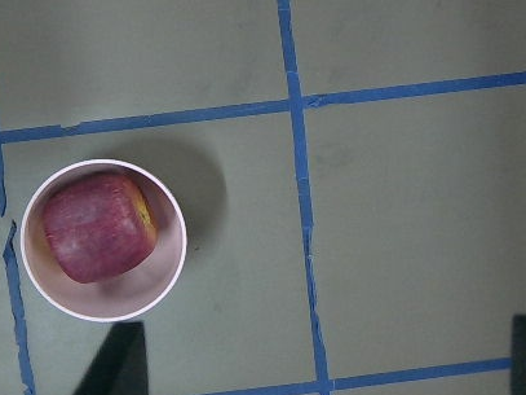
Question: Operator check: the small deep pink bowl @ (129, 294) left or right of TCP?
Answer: The answer is left.

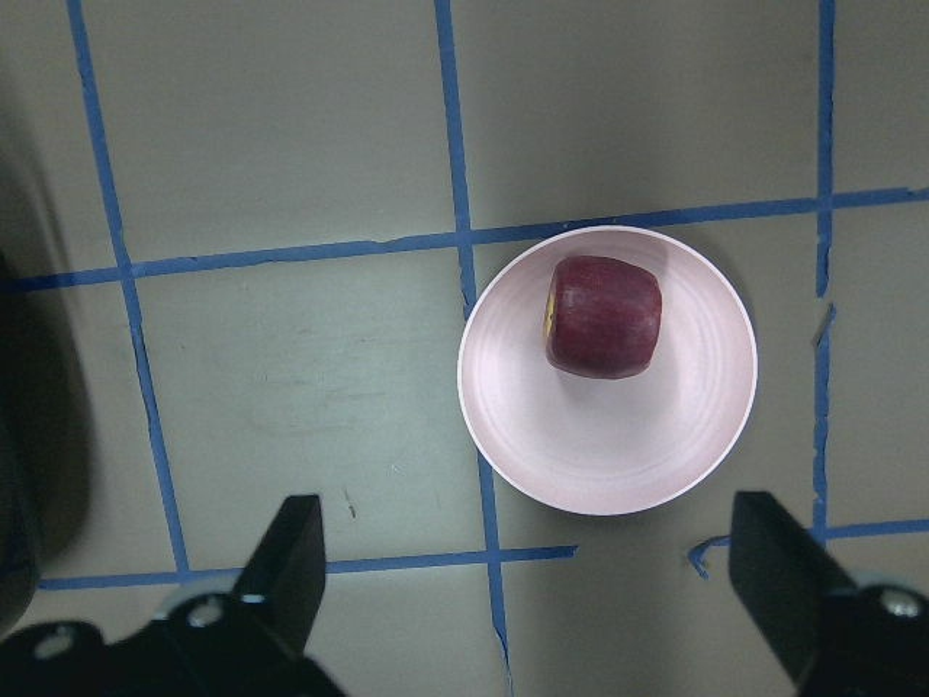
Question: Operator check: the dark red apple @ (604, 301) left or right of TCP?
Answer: The answer is right.

